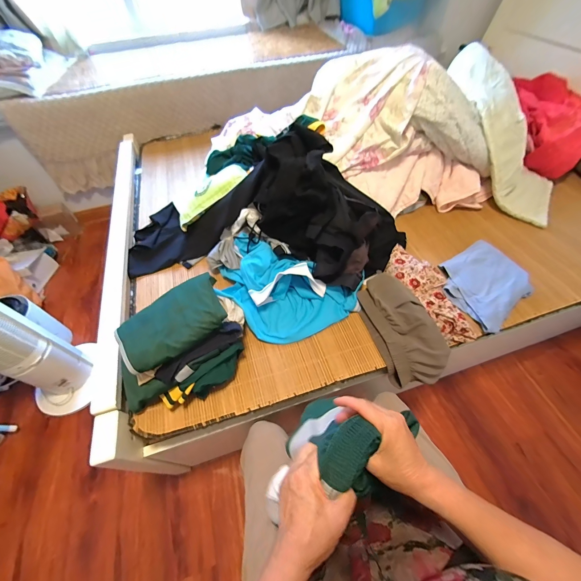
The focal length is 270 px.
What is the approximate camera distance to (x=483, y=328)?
75.4 centimetres

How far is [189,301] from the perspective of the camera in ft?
2.112

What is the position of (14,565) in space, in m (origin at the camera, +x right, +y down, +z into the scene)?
(-0.861, 0.857, 0.848)

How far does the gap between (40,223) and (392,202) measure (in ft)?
5.636

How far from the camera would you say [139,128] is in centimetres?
133.9

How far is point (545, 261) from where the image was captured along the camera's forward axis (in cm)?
90.3

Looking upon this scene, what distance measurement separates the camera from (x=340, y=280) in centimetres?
80.0

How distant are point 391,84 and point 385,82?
0.084 feet

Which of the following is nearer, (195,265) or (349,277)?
(349,277)

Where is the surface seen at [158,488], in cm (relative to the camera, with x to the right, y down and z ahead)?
(-45.2, 67.8, 93.1)

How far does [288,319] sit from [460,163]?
0.864 metres

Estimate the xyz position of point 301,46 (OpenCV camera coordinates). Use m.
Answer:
(0.055, -1.255, 1.400)

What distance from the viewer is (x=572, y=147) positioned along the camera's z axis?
1.046 meters

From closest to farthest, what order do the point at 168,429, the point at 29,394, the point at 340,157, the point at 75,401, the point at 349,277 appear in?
the point at 168,429
the point at 349,277
the point at 340,157
the point at 75,401
the point at 29,394

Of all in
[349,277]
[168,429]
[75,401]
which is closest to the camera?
[168,429]

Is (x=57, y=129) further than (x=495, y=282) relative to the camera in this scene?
Yes

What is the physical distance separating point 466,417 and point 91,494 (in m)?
1.370

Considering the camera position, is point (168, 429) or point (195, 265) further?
point (195, 265)

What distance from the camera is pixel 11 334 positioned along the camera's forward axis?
781mm

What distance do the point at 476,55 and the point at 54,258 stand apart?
7.020 feet

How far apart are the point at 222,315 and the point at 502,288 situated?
806mm

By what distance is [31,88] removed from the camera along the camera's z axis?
1.140m

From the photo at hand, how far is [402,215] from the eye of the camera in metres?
1.037
